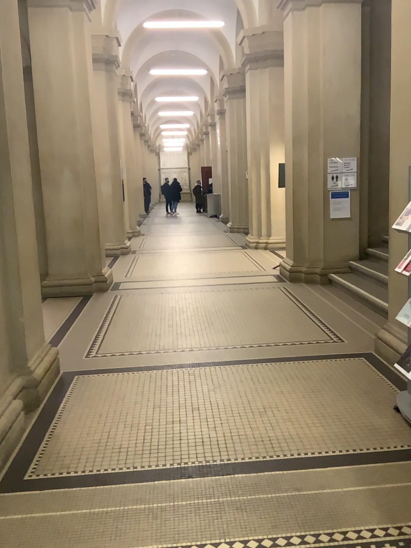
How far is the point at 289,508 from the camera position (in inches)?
100.0

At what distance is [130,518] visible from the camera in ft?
8.27

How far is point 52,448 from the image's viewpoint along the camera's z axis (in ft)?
10.5

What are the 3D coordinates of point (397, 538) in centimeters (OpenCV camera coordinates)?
(82, 113, 231)

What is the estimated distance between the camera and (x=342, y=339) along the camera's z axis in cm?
493

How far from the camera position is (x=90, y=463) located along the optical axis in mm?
3014

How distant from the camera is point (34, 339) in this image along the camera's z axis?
403 centimetres

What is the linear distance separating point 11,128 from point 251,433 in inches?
101

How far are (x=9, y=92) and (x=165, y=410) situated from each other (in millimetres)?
2410

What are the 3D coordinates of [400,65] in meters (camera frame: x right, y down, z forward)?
(1.53, -1.64, 4.09)

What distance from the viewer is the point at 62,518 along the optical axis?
8.35 ft

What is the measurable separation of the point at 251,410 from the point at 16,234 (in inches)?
79.0

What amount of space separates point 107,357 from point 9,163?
194 centimetres

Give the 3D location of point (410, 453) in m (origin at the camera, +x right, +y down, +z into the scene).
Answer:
(1.13, 0.99, 2.97)

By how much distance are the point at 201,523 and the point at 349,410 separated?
4.84ft

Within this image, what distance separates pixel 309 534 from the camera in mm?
2359

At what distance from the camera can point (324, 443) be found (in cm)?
314
